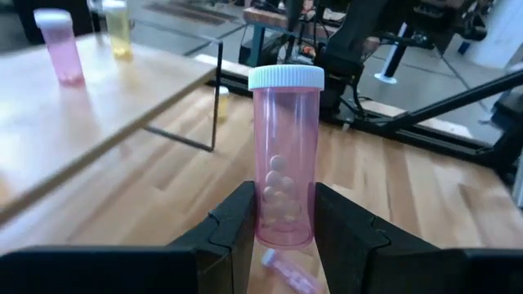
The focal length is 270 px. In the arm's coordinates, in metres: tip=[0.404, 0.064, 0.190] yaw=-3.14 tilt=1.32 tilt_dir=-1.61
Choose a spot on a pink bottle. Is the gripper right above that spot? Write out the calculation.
Pink bottle: pixel (285, 155)
Where the gripper would land: (287, 195)
Offset right in the image ≈ -0.006 m
Offset up in the image ≈ -0.006 m, after correcting for the viewing angle (in raw pixels, the point is above the landing spot)
Image right, in the arm's axes = (cos(yaw), sin(yaw)) = (cos(-3.14), sin(-3.14)) = (-1.000, -0.002)
Image up, in the arm's axes = (-sin(yaw), cos(yaw)) = (0.002, -1.000)
Move = offset right × image right + offset up × image up = -0.006 × (-1.000, -0.002) + (-0.006) × (0.002, -1.000) = (0.006, 0.006) m
Target = tip + move = (0.404, 0.064) + (0.006, 0.006) = (0.410, 0.070) m
Distance to move = √(0.006² + 0.006²) = 0.008 m
Lined up (within 0.02 m)? 0.008 < 0.02, so yes
